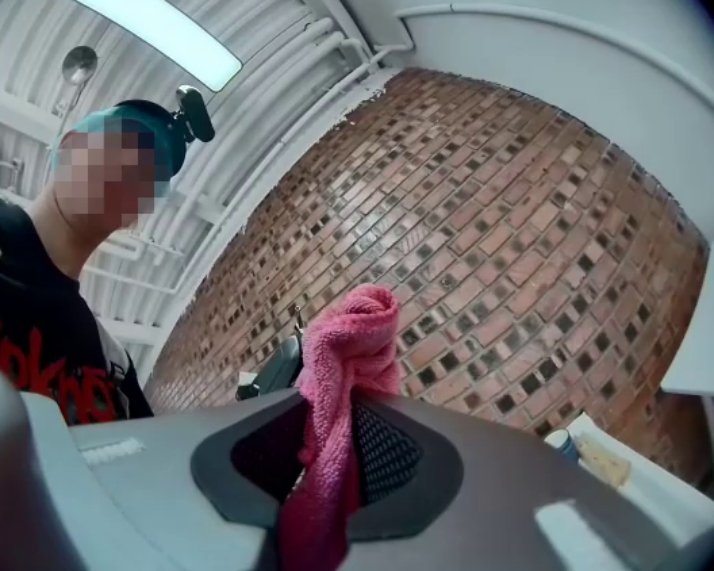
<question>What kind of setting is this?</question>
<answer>An indoor room with exposed pipes</answer>
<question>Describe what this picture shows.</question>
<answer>A twisted pink cloth sticks up in front of a brick wall, while a person in a teal head covering with a black device on it stands at the left under white pipes and a bright ceiling light.</answer>
<question>Compute the depth of the cloth near (348,353) in camera coordinates.</question>
<answer>102 millimeters</answer>
<question>How far is the cloth near (348,353) from the spot at (513,360)?</question>
<answer>573 millimeters</answer>
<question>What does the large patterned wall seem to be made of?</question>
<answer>Brick</answer>
